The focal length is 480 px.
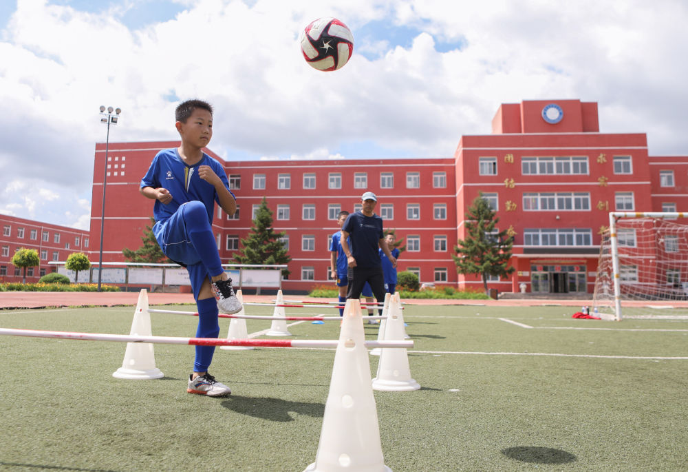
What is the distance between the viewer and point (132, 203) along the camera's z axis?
4491cm

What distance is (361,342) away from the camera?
207 cm

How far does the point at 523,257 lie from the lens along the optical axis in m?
41.0

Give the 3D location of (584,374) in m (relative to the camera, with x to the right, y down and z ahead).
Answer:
(2.11, 1.22, 4.21)

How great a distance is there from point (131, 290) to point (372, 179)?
961 inches

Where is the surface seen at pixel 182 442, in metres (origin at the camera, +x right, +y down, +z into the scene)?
(-0.76, 0.97, 2.25)

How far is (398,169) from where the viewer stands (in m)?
47.4

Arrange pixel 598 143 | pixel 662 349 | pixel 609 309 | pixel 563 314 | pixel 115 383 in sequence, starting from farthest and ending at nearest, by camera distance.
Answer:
pixel 598 143 → pixel 609 309 → pixel 563 314 → pixel 662 349 → pixel 115 383

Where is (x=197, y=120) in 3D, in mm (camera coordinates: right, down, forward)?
(-1079, -849, 3516)

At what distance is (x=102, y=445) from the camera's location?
2186mm

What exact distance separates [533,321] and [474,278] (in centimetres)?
3109

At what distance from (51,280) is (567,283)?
39029 mm

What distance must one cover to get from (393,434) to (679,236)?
1485 inches

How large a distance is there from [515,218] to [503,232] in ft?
11.3

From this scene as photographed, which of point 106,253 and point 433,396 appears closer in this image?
point 433,396

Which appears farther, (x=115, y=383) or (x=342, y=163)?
(x=342, y=163)

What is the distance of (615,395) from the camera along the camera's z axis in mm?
3377

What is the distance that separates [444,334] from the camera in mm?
7766

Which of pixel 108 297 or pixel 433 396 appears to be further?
pixel 108 297

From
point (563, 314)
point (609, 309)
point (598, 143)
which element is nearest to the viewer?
point (563, 314)

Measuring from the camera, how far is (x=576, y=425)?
2643 millimetres

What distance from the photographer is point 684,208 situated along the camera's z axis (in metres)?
43.6

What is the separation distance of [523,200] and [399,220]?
1145cm
